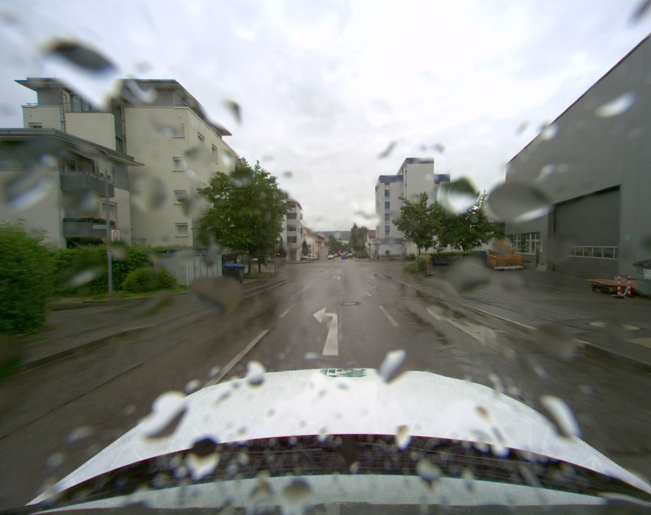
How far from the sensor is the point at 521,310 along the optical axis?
25.8ft

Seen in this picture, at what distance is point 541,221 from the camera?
73.9 feet

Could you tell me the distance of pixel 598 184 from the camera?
15.3 metres

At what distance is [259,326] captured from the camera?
675 centimetres

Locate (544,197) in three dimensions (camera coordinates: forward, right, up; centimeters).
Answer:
(2205, 1749, 470)

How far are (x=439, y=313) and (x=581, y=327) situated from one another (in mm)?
3089

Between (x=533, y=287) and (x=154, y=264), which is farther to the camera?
(x=154, y=264)

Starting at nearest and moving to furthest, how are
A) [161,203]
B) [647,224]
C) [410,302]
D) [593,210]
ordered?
1. [410,302]
2. [647,224]
3. [593,210]
4. [161,203]

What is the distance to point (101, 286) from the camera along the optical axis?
14.9m

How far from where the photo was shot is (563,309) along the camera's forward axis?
7569 millimetres

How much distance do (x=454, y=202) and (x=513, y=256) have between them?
12905 mm

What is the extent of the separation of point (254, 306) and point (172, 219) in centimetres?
1877

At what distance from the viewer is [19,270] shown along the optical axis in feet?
18.8

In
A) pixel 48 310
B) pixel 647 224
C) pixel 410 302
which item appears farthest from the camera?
pixel 647 224

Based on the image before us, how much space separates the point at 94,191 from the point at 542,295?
24.3m

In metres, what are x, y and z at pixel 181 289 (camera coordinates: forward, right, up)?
(14.86, -7.27, -1.58)

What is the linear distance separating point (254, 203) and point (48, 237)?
55.1ft

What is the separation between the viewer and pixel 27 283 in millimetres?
6047

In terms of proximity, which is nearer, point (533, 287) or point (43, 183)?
point (533, 287)

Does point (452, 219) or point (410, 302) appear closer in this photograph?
point (410, 302)

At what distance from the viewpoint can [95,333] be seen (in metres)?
6.27

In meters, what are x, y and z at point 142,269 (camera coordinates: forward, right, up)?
(13.98, -8.64, -0.54)

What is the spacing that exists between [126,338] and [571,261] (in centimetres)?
2451
